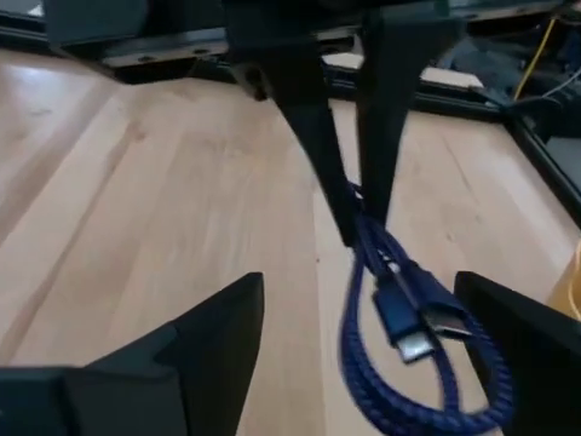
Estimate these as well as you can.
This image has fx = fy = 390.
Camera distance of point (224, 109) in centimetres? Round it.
48
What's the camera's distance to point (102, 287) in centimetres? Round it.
28
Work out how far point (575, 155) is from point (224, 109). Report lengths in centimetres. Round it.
266
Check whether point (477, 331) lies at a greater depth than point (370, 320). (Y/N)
N.
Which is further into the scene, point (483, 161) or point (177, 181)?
point (483, 161)
